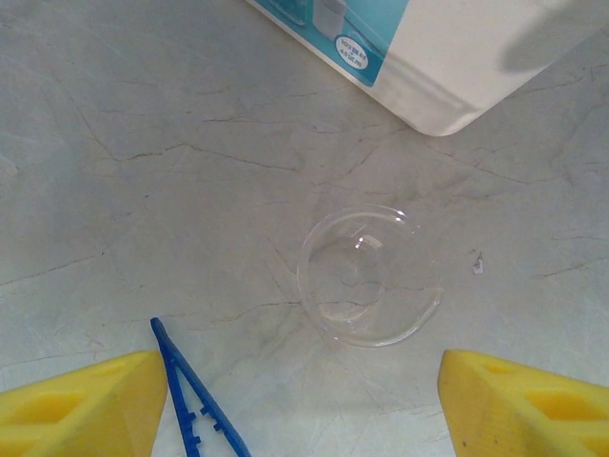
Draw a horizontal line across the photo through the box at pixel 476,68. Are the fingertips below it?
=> yes
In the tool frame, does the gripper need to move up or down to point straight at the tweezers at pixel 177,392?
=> down
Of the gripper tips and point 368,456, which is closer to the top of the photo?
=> the gripper tips
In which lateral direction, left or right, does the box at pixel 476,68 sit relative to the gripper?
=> right
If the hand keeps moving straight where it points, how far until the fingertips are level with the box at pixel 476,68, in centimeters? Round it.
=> 8 cm
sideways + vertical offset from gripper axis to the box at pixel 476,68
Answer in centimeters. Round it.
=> 6 cm right, then 7 cm up
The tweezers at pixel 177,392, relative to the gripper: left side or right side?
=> left
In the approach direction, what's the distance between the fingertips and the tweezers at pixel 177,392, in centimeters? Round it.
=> 5 cm
